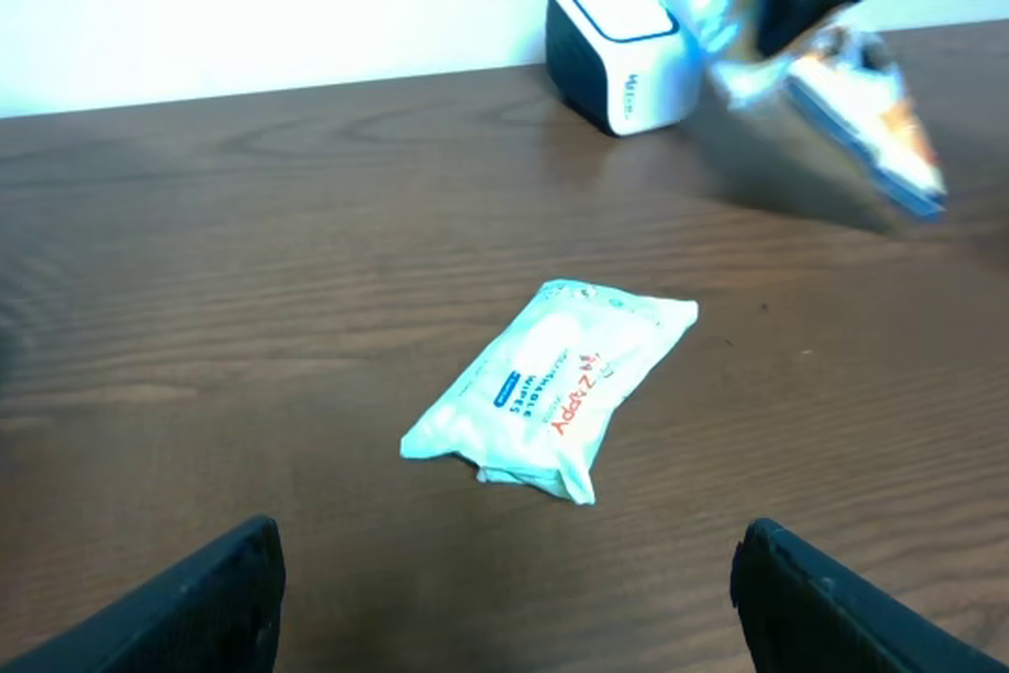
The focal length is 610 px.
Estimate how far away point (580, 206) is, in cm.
39.8
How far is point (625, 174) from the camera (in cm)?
42.9
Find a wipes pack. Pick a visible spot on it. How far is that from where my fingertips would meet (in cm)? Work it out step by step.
Where the fingertips would meet: at (498, 553), depth ≈ 9.5 cm
Wipes pack: at (520, 417), depth ≈ 24.4 cm
Forward = object depth - fingertip depth = 24.4 - 9.5 = 14.9 cm
Right of the fingertips ≈ 0.7 cm
Down from the fingertips ≈ -0.2 cm
Straight-line distance = sqrt(forward^2 + right^2 + down^2) = sqrt(14.9^2 + 0.7^2 + (-0.2)^2) = 14.9 cm
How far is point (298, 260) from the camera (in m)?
0.355
